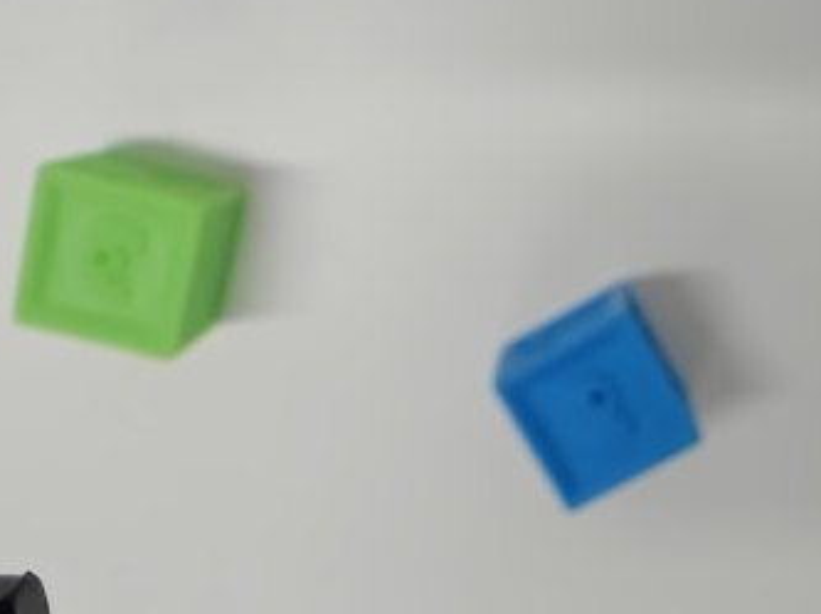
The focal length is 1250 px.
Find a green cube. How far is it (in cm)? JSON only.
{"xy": [134, 237], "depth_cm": 41.6}
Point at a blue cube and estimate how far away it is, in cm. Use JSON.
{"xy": [592, 393], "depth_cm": 42.0}
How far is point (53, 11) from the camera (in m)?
0.45
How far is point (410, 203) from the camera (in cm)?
46.0
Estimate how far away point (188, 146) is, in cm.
45.8
